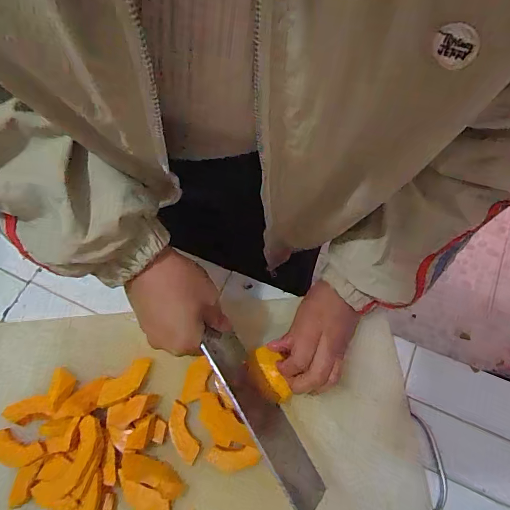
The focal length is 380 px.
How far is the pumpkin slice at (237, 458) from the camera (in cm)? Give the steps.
Edges: (207, 458), (260, 458)
Actual span ≈ 5.5 cm
Apparent span = 260 − 207 = 53 px
Distance = focal length × actual span ÷ apparent span = 380 × 5.5 ÷ 53 = 39.4 cm
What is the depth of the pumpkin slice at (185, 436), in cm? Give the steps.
Edges: (172, 405), (193, 463)
Actual span ≈ 6.4 cm
Apparent span = √((193 − 172)² + (463 − 405)²) = 62 px
Distance = focal length × actual span ÷ apparent span = 380 × 6.4 ÷ 62 = 39.2 cm
